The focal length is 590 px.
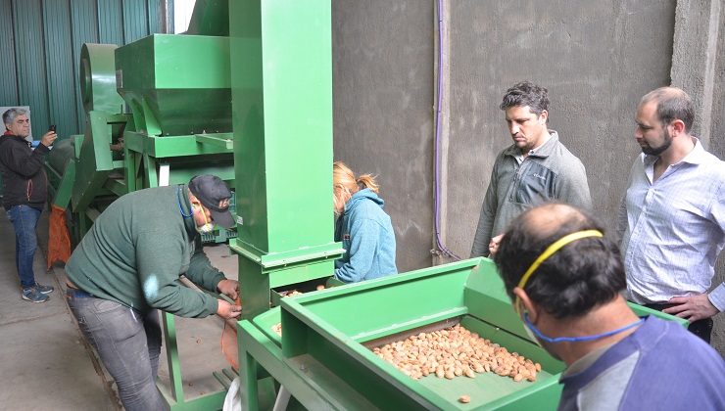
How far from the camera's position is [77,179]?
16.5 feet

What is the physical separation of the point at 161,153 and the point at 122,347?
1.01 metres

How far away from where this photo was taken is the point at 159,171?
328cm

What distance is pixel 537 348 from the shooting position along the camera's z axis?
2.05 meters

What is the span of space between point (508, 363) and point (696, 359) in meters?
1.13

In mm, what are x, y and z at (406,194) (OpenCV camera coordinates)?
(376, -97, 5117)

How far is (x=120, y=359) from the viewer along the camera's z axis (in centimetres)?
258

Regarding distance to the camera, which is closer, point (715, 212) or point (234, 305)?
point (715, 212)

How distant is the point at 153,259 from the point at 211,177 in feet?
1.32

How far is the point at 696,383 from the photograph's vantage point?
94 centimetres

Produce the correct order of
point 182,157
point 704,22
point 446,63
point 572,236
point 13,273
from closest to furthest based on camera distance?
point 572,236 → point 704,22 → point 182,157 → point 446,63 → point 13,273

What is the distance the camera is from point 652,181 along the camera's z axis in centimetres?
228

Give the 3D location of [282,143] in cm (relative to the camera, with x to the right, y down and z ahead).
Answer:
(-31, -24, 229)

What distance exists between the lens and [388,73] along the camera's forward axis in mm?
5215

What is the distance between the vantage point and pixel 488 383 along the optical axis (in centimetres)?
197

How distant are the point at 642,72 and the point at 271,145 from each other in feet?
6.82

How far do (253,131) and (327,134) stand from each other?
296 millimetres

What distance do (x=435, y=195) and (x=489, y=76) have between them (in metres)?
1.05

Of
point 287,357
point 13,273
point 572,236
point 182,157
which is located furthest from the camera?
point 13,273

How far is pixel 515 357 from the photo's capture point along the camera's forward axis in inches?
82.0

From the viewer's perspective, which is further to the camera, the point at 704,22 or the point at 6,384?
the point at 6,384

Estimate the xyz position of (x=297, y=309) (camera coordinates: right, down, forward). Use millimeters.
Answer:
(-187, 300, 1709)

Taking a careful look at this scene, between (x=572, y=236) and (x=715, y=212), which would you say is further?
(x=715, y=212)
